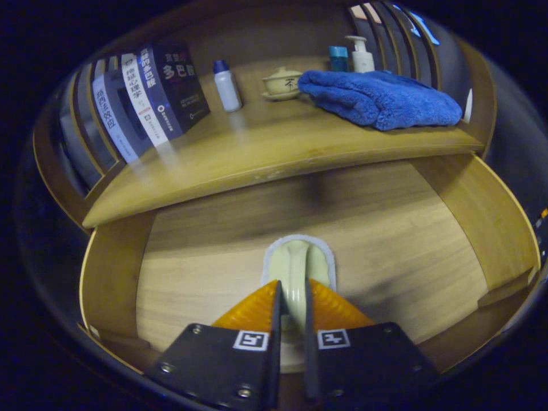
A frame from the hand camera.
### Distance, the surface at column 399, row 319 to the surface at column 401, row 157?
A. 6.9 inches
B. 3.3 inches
A

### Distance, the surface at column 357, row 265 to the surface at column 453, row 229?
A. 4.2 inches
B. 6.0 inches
B

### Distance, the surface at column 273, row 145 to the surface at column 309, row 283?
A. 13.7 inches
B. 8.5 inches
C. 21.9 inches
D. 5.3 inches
D

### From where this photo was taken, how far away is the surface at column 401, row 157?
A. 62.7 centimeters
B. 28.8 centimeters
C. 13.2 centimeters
C

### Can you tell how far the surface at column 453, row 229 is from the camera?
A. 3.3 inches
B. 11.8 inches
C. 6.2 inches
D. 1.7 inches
C

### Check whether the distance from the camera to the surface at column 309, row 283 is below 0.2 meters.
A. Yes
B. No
A

